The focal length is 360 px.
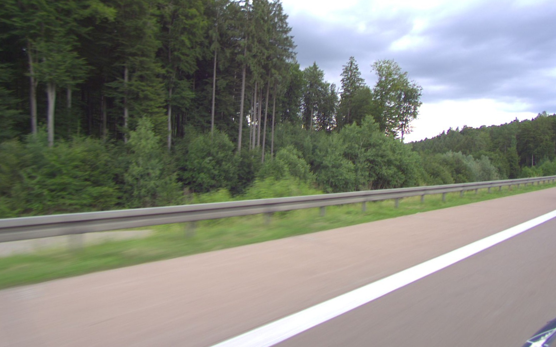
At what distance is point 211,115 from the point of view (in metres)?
57.8

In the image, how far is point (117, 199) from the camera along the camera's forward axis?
1362 inches

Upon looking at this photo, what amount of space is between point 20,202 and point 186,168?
2047 cm

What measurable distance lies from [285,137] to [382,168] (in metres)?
19.7

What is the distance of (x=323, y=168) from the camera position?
5666 centimetres

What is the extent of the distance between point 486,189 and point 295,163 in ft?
102

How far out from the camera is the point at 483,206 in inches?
535

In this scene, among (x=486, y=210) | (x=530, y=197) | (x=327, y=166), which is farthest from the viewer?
(x=327, y=166)

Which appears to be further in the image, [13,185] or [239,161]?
[239,161]

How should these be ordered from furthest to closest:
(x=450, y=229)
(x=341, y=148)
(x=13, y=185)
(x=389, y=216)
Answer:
(x=341, y=148), (x=13, y=185), (x=389, y=216), (x=450, y=229)

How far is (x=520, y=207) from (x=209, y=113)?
50477 mm

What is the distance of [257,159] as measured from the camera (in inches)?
1987

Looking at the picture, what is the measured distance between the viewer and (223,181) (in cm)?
4520

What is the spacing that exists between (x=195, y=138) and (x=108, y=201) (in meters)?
15.6

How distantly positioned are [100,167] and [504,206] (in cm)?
3209

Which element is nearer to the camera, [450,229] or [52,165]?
[450,229]

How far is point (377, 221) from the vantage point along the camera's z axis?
376 inches

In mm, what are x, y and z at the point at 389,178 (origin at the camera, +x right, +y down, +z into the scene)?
(20029, 827, 65880)

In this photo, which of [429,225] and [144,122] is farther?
[144,122]

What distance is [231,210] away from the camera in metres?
7.14

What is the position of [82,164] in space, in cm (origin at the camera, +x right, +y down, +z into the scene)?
(-1872, -79, 3280)

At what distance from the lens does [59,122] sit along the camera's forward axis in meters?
42.1

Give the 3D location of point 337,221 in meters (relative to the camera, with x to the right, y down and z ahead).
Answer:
(1.50, 1.16, 9.17)
